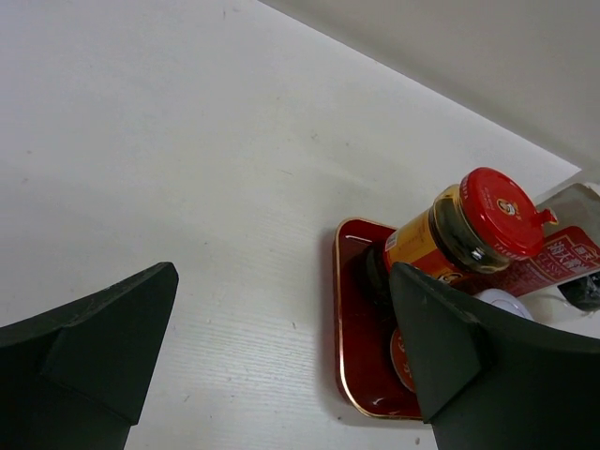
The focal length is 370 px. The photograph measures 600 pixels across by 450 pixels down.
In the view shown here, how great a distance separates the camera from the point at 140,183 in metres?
0.28

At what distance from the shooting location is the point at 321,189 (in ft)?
1.20

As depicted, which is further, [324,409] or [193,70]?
[193,70]

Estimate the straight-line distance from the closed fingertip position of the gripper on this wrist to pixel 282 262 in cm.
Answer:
15.7

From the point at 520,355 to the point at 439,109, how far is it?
0.56 metres

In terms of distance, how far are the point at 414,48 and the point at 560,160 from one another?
0.36 metres

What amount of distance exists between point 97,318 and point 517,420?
0.10m

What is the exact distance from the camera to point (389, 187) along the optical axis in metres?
0.41

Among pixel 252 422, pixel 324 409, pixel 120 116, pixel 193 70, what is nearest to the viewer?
pixel 252 422

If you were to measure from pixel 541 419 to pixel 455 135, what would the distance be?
21.26 inches

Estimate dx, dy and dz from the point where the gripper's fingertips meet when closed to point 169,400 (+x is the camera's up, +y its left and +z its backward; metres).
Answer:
(-0.089, 0.072, -0.075)

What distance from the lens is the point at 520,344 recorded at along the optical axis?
66mm

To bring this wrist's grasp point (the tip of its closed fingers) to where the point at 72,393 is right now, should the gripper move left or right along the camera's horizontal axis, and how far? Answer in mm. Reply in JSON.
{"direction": "left", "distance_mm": 45}

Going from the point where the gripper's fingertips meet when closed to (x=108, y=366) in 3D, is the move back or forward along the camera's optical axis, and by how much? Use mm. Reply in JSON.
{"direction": "back", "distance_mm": 52}

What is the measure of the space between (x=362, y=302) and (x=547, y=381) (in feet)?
0.86

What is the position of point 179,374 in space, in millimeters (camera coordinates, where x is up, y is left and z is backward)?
(-93, 73, -234)

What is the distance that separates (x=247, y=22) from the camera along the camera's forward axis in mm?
447

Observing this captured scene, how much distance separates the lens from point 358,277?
319 mm

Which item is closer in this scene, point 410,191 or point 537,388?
point 537,388

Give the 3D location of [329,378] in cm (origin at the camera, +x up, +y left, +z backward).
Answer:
(-11.2, -2.8, -27.6)

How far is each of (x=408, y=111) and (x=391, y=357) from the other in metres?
0.35

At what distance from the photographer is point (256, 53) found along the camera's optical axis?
42.5 centimetres

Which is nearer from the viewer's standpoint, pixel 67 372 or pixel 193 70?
pixel 67 372

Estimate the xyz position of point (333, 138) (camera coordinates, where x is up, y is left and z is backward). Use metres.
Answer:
(0.104, -0.045, -0.411)

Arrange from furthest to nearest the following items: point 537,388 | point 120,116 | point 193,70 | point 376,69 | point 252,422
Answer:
point 376,69, point 193,70, point 120,116, point 252,422, point 537,388

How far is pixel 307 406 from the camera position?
0.849ft

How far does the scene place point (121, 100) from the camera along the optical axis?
0.31m
